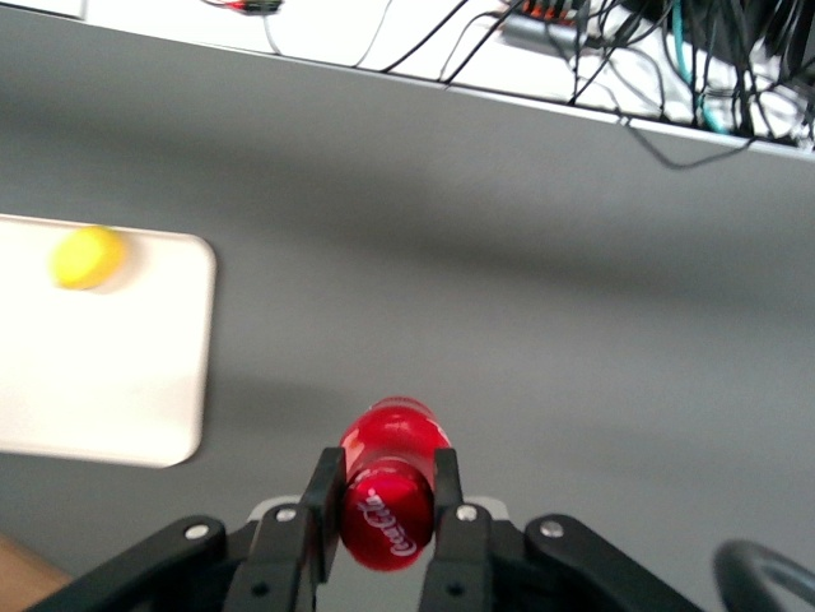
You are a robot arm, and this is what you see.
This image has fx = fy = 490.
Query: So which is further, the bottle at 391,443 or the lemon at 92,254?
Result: lemon
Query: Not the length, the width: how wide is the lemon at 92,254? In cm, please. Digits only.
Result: 7.9
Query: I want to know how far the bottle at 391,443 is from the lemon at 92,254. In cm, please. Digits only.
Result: 50.0
